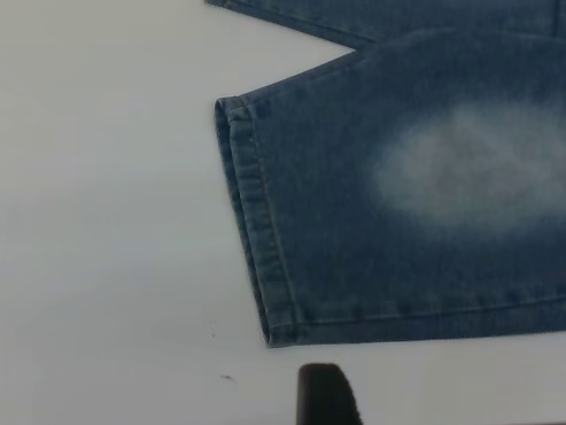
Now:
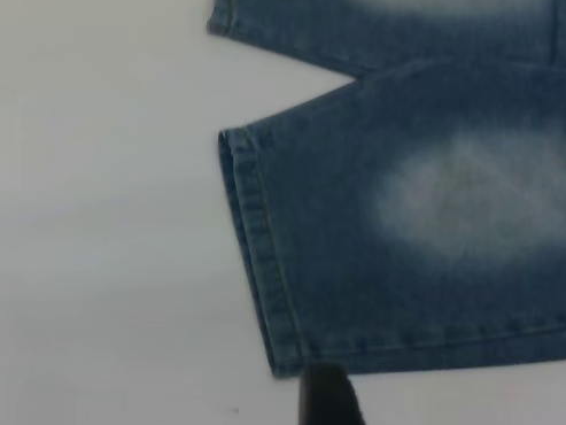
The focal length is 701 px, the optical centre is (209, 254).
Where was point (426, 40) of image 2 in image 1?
[427, 11]
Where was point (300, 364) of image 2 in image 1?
[294, 332]
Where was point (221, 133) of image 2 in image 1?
[217, 102]
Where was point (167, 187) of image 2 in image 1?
[162, 156]
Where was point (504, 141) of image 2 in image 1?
[505, 113]
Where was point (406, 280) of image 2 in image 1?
[404, 250]
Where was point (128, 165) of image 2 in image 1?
[123, 134]
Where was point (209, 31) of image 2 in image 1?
[206, 1]
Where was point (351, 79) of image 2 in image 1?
[351, 50]
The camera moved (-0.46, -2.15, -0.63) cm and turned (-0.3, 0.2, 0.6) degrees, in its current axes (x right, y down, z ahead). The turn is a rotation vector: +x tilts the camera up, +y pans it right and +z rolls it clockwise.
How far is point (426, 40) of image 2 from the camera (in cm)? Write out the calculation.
Match in image 1: (427, 11)
Lens distortion: small
Corrected for the turn = (427, 11) rotated by (0.3, -0.2, -0.6) degrees = (422, 5)
Parallax in y = 5 − 40 = -35 px
Pixels from centre = 5 − 254 = -249 px
Depth = (focal length × move down − pixels from centre × move ahead) / parallax = (701 × (-2.15) − (-249) × (-0.63)) / (-35) = (-1507.15 − 156.87) / (-35) = -1664.02 / (-35) = 47.5 cm
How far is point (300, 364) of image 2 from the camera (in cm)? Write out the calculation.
Match in image 1: (294, 332)
Lens distortion: small
Corrected for the turn = (294, 332) rotated by (0.3, -0.2, -0.6) degrees = (292, 327)
Parallax in y = 327 − 364 = -37 px
Pixels from centre = 327 − 254 = 73 px
Depth = (focal length × move down − pixels from centre × move ahead) / parallax = (701 × (-2.15) − 73 × (-0.63)) / (-37) = (-1507.15 − (-45.99)) / (-37) = -1461.16 / (-37) = 39.5 cm
